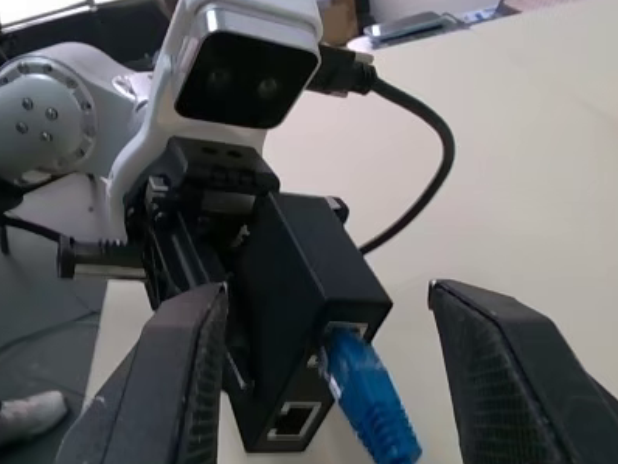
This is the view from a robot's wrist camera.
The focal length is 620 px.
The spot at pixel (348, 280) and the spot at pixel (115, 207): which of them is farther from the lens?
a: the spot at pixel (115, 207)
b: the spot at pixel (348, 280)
a
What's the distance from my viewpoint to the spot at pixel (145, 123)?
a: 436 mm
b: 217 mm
b
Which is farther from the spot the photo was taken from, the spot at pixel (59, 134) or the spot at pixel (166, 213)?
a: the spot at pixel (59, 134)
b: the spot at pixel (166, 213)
a
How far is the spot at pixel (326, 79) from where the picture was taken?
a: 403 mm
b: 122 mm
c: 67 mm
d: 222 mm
d
